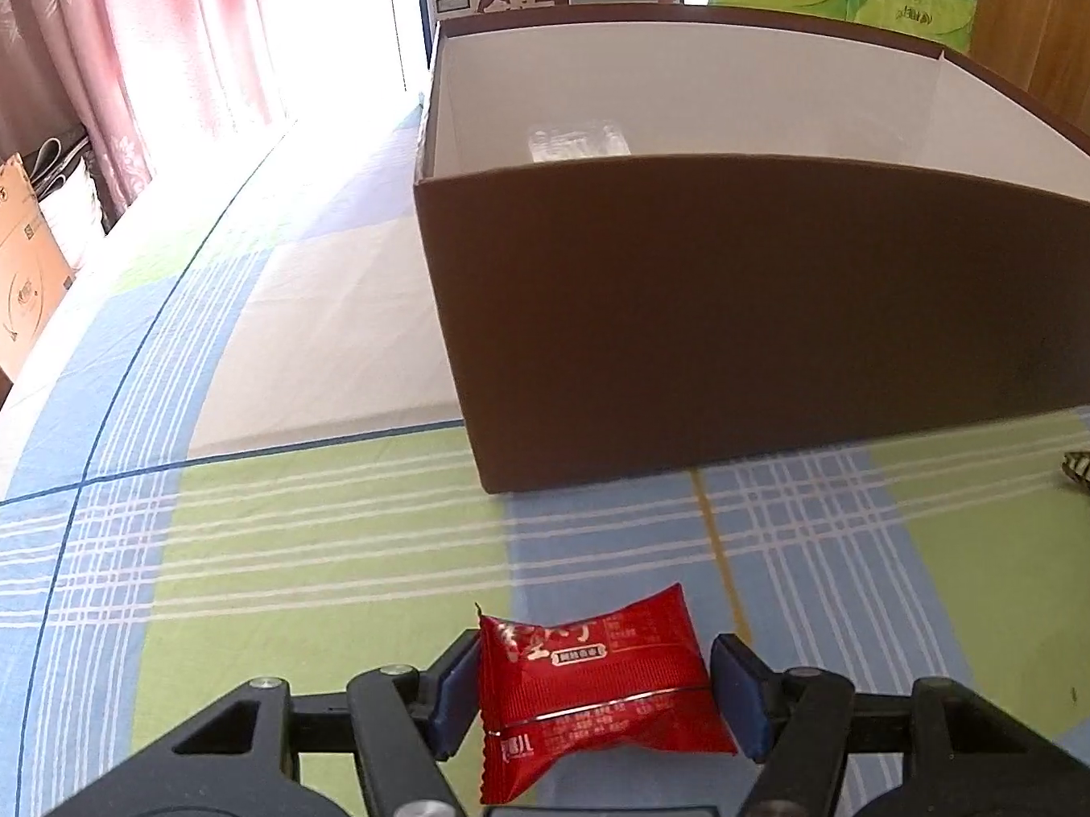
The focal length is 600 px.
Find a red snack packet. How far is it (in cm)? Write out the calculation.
Location: (616, 677)
Endpoints: (481, 711), (703, 662)
Size in pixels = √((703 − 481)² + (711 − 662)²) = 227 px
Actual size ≈ 5.2 cm
Distance from the camera = focal length × actual size / size in pixels = 600 × 5.2 / 227 = 13.7 cm
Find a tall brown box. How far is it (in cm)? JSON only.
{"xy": [808, 230], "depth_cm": 13.5}
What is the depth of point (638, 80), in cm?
29.1
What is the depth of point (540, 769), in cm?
11.8
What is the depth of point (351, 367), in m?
0.248
